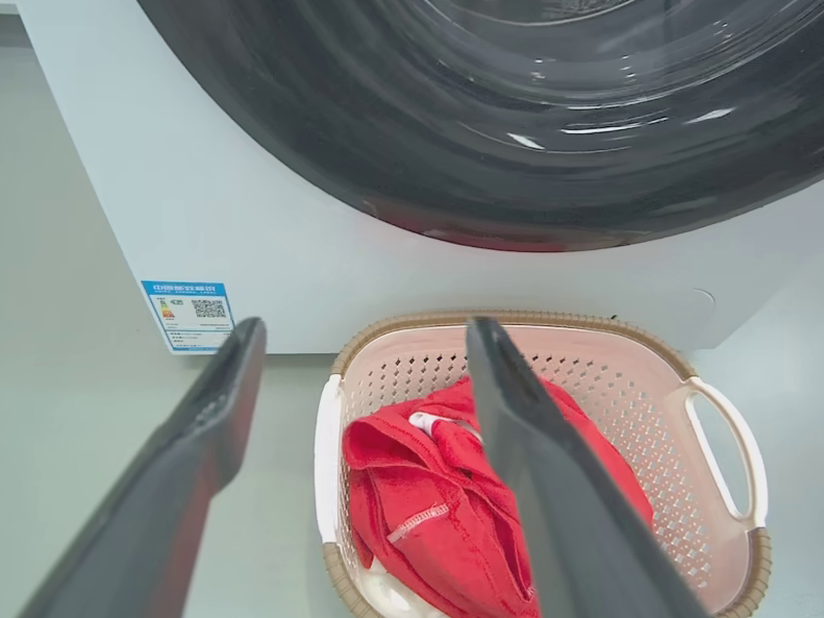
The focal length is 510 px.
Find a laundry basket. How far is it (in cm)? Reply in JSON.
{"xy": [629, 379], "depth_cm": 43.3}
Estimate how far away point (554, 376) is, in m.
0.453
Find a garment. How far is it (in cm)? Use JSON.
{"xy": [434, 522], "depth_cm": 35.8}
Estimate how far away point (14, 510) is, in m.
0.444
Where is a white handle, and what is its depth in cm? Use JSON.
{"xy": [694, 390], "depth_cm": 39.4}
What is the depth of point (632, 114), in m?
0.310
